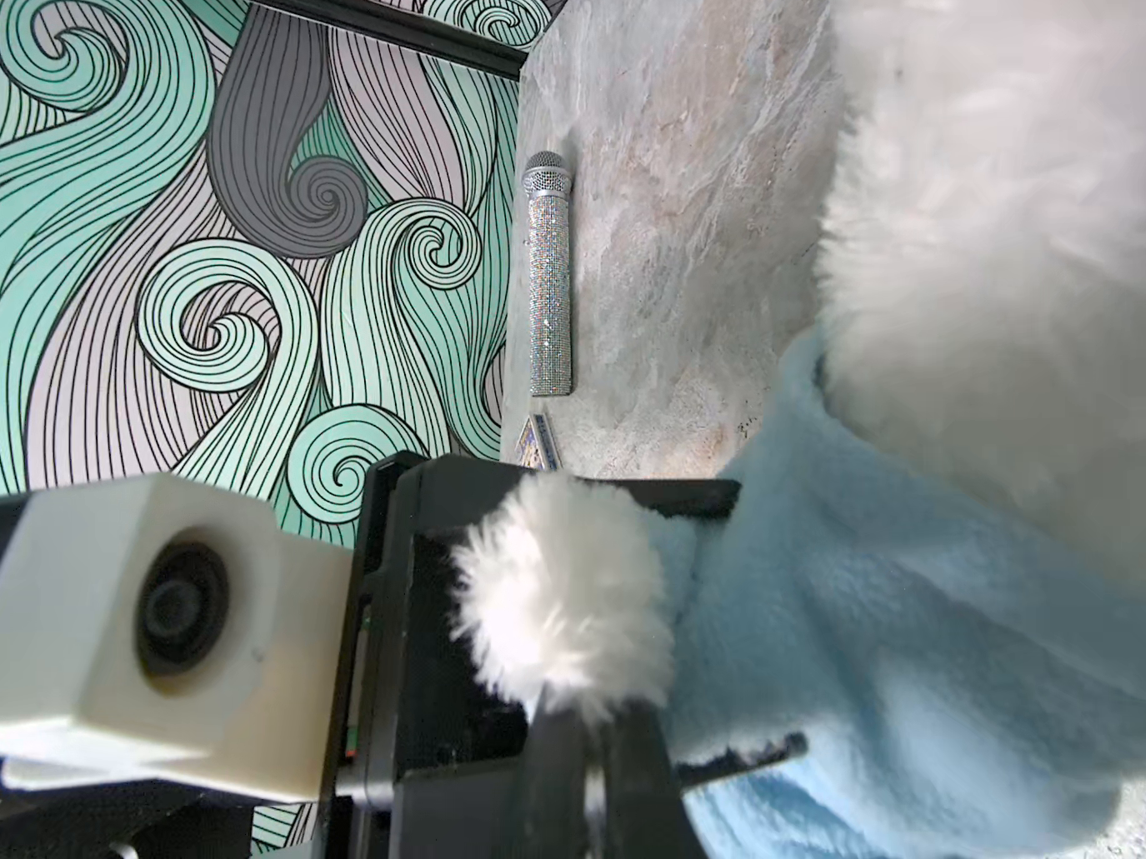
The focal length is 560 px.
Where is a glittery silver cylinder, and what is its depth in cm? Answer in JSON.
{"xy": [545, 183], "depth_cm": 55.6}
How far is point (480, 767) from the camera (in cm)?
11.3
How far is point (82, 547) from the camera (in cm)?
7.7
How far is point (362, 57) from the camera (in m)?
0.73
